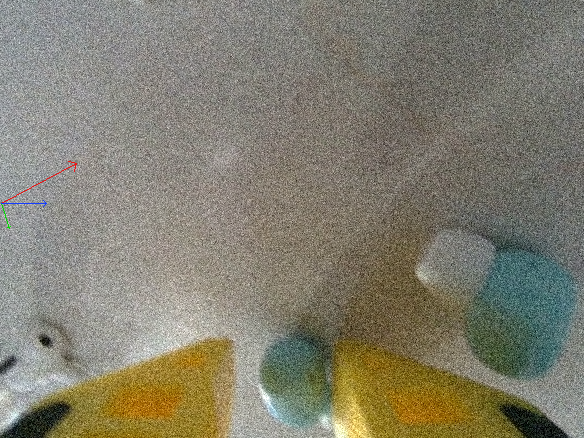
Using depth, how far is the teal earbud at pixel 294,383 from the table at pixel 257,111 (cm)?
approximately 5.5 cm

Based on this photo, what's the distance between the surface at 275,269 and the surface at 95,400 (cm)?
approximately 4.0 cm

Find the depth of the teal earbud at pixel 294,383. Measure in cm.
approximately 8.8 cm

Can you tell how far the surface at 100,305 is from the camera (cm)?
approximately 11.6 cm

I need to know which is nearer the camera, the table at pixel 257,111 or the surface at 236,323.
the table at pixel 257,111

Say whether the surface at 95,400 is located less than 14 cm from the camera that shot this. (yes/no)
yes

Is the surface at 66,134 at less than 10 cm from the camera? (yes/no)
yes

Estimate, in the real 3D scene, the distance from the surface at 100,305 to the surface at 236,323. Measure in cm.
approximately 4.2 cm

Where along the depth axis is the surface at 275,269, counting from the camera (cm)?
approximately 8.9 cm

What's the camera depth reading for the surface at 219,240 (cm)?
approximately 8.8 cm

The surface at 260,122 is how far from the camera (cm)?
approximately 7.0 cm

